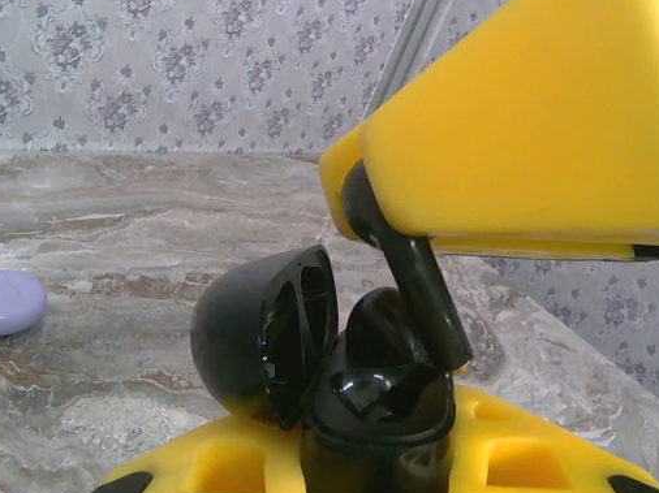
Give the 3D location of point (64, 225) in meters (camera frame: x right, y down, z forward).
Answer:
(-0.220, -0.018, 0.441)

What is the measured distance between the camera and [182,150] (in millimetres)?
667

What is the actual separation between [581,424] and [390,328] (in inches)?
18.73

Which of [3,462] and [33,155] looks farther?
[33,155]

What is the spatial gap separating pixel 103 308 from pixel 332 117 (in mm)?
527

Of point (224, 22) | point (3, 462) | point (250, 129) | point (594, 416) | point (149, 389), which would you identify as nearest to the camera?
point (3, 462)

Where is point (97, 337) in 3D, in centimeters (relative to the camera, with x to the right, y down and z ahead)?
(-15.6, 6.1, 35.8)

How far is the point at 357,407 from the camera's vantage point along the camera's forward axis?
71 mm

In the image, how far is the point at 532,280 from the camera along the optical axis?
73.2cm

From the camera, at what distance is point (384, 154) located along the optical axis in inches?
2.38

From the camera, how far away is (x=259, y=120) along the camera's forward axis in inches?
28.41

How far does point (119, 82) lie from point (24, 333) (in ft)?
1.048

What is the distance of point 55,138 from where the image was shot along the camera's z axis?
1.813 feet

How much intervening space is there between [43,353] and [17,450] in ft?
0.225

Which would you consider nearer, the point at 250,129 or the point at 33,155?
the point at 33,155

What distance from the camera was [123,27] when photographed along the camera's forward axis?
0.528 m

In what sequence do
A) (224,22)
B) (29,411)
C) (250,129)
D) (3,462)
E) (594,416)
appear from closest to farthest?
(3,462) < (29,411) < (594,416) < (224,22) < (250,129)

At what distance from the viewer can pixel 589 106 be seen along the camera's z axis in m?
0.049

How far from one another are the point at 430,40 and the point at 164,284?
0.589m

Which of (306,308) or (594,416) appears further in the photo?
(594,416)

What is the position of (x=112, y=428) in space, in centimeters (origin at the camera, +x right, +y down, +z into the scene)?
(-12.5, 10.6, 30.9)

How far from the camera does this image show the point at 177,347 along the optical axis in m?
0.376
